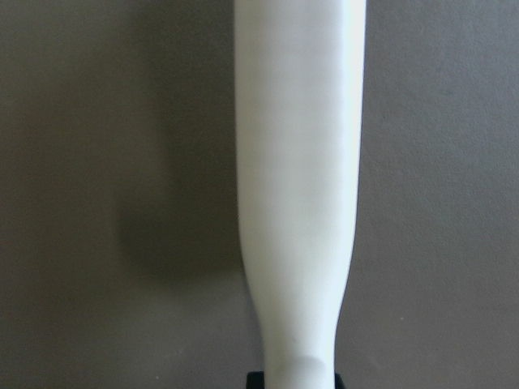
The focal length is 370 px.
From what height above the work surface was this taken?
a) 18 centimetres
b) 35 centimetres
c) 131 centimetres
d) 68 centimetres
a)
